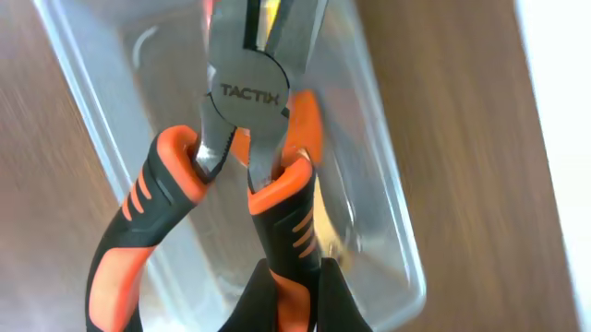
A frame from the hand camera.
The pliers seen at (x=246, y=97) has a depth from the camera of seven centimetres.
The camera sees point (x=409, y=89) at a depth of thirty-three centimetres.
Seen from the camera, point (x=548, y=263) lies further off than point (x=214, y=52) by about thirty-three centimetres.
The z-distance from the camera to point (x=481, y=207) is thirty-seven centimetres.
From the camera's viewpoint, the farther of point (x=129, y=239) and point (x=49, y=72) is point (x=49, y=72).
